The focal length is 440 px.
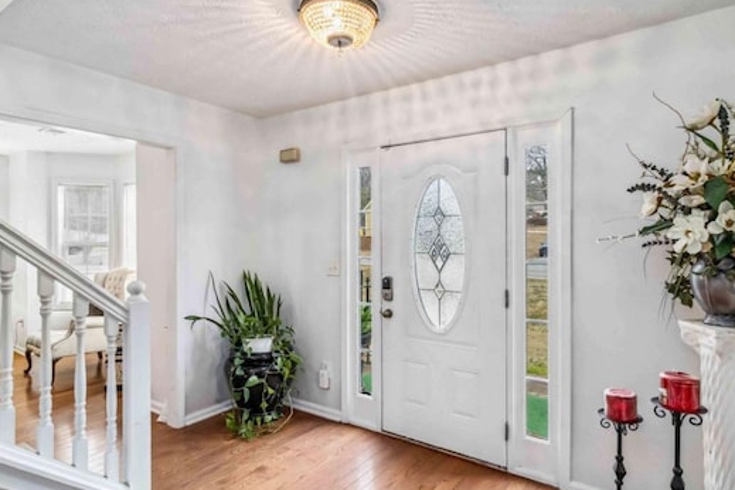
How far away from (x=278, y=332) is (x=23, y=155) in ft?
13.6

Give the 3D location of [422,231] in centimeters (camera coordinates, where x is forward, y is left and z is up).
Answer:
(289, -37, 9)

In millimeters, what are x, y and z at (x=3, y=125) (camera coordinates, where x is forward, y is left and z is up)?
(4288, 3384, 1107)

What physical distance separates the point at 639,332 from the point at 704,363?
0.45m

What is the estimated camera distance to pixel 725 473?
154 cm

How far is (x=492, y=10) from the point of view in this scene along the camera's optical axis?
78.8 inches

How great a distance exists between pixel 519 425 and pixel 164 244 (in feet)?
9.21

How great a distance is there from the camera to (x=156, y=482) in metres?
2.44

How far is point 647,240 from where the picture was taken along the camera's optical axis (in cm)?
208

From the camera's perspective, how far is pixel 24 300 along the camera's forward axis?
5283mm

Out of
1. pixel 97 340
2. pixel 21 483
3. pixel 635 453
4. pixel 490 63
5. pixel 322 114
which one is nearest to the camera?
pixel 21 483

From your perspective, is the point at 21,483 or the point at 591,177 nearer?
the point at 21,483

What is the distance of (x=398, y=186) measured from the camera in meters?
2.99

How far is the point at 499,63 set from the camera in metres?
2.55

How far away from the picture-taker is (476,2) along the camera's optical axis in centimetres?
194

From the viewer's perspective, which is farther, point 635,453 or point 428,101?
point 428,101

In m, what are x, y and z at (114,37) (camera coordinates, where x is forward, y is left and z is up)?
(2.38, 1.31, 1.07)

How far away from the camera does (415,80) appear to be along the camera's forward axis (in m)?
2.84

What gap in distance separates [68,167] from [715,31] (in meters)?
6.21

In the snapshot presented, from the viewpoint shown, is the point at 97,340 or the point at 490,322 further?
the point at 97,340

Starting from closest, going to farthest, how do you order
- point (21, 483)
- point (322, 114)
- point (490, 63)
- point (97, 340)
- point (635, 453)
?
point (21, 483)
point (635, 453)
point (490, 63)
point (322, 114)
point (97, 340)

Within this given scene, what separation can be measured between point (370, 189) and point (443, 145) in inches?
25.3

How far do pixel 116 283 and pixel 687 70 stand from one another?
5.29 metres
